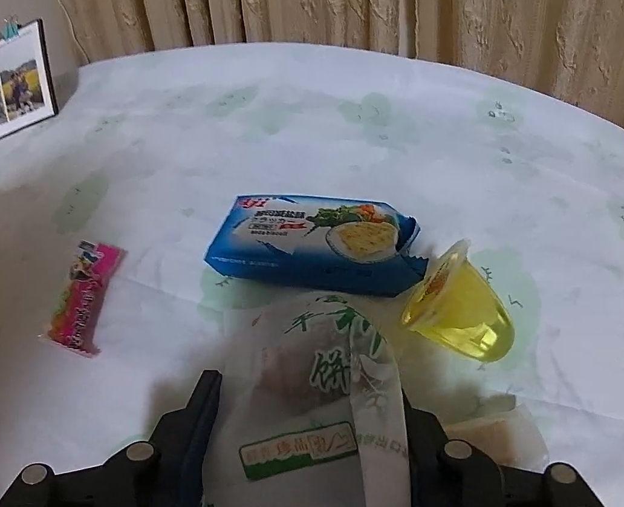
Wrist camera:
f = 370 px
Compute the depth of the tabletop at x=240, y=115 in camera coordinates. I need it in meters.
About 0.296 m.
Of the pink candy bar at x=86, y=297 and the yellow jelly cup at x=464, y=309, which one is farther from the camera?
The pink candy bar is the farther one.
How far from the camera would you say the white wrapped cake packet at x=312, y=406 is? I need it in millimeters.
About 93 mm.
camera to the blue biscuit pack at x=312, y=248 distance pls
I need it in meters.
Maybe 0.157 m.
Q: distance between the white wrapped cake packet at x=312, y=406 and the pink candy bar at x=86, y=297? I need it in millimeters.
About 130 mm apart.
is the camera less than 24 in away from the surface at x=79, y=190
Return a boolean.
true
